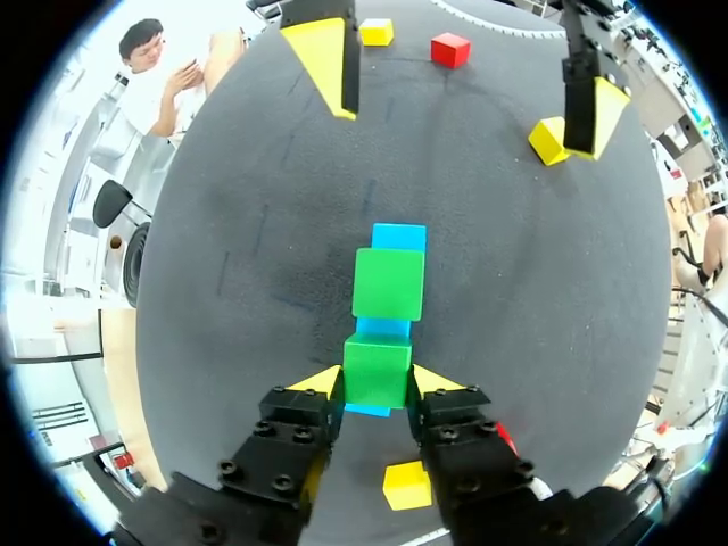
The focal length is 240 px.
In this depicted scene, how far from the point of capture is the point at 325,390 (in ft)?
0.28

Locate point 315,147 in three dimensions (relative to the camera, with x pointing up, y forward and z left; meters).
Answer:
(0.113, 0.180, 0.051)

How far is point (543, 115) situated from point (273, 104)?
0.932 feet

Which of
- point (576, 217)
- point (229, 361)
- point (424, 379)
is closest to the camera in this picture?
point (424, 379)

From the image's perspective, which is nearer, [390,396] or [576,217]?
[390,396]

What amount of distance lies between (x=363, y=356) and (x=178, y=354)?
0.771ft

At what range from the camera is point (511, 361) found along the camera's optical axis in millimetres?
147

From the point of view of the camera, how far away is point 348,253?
16.9 cm

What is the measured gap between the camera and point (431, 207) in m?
0.16

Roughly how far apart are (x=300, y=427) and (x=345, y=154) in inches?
7.34

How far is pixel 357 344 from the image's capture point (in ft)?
0.34

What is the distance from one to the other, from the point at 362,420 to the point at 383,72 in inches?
12.63

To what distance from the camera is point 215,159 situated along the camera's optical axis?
0.20m

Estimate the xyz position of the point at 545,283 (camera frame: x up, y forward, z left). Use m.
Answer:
(-0.004, 0.147, -0.128)

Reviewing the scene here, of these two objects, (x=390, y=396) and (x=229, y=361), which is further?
(x=229, y=361)

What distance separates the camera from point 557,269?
14.6 cm

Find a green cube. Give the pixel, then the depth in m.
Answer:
[378,362], 0.101 m

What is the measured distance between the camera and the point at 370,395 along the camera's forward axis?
10.1 centimetres
